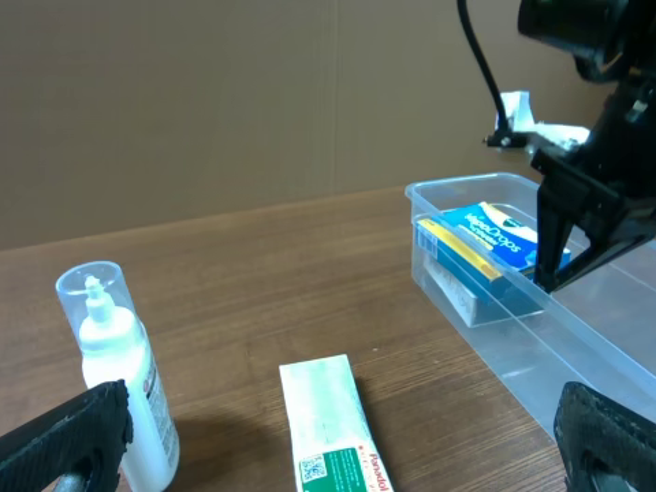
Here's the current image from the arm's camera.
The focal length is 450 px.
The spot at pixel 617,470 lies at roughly 73 millimetres from the camera.
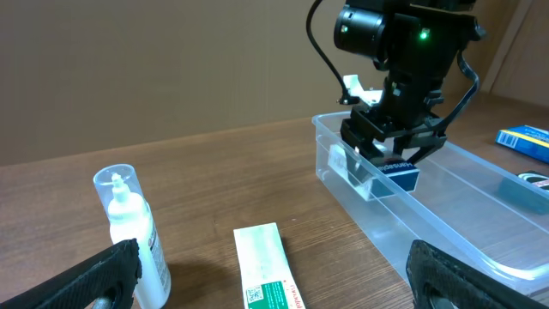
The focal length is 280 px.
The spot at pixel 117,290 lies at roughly 83 millimetres from the camera.
